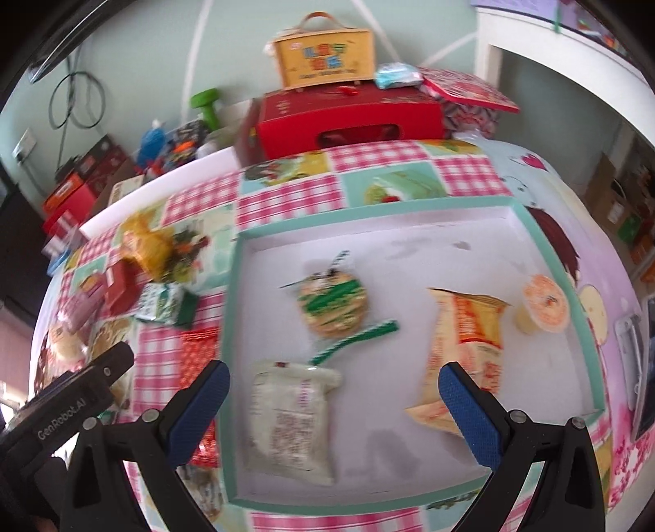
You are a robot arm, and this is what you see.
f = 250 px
> Between the spot at (220, 86) and the spot at (269, 382), what's closest to the camera?
spot at (269, 382)
> Which is the far one, the spot at (156, 122) or the spot at (421, 460)?
spot at (156, 122)
> Compare the spot at (500, 288) with the spot at (309, 416): which one is closer to the camera?
spot at (309, 416)
> Guess how far the spot at (207, 183) is from the lens. [m] Leave out the unit.
0.312
> Judging from the image, how far is the spot at (269, 382) from the spot at (207, 183)? [m] Leave out the unit.
0.300
> Give an estimate of the distance between the spot at (500, 288) and the spot at (309, 416). [m] Leave out the unit.
0.187
> Determine the distance from the spot at (156, 122) to the spot at (421, 460). [m] Leave out the unit.
0.744
